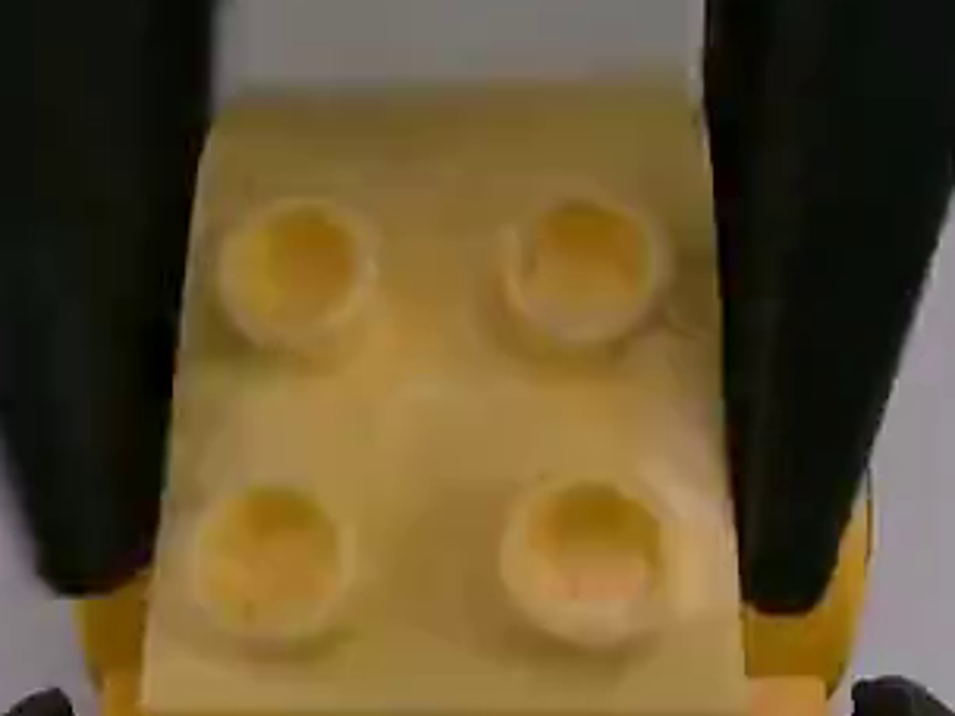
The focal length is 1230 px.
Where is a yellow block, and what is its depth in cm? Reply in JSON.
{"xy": [447, 488], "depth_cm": 7.7}
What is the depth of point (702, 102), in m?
0.090
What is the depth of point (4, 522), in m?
0.112
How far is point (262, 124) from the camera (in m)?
0.090
